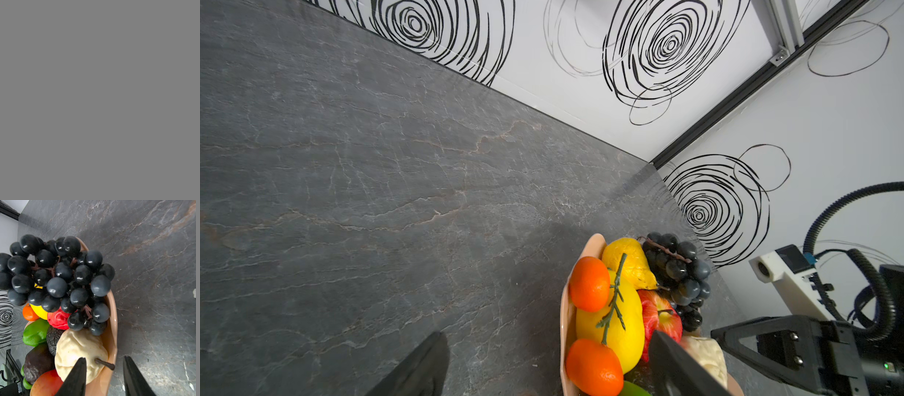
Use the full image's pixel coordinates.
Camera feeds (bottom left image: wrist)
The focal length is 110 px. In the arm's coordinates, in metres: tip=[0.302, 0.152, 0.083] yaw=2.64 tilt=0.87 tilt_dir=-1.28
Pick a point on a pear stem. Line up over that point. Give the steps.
Pear stem: at (105, 364)
Where the gripper would land: (138, 342)
Offset right in the image ≈ -0.007 m
Offset up in the image ≈ -0.008 m
Image right, in the arm's axes = (cos(yaw), sin(yaw)) = (cos(2.64), sin(2.64)) = (-0.877, 0.481)
Image up, in the arm's axes = (-sin(yaw), cos(yaw)) = (-0.481, -0.877)
Move = offset right × image right + offset up × image up = -0.007 × (-0.877, 0.481) + (-0.008) × (-0.481, -0.877) = (0.010, 0.004) m
New position = tip + move = (0.302, 0.152) + (0.010, 0.004) = (0.312, 0.156) m
Distance to move = √(0.010² + 0.004²) = 0.011 m
Lined up to begin with (within 0.02 m)? 0.011 < 0.02, so yes
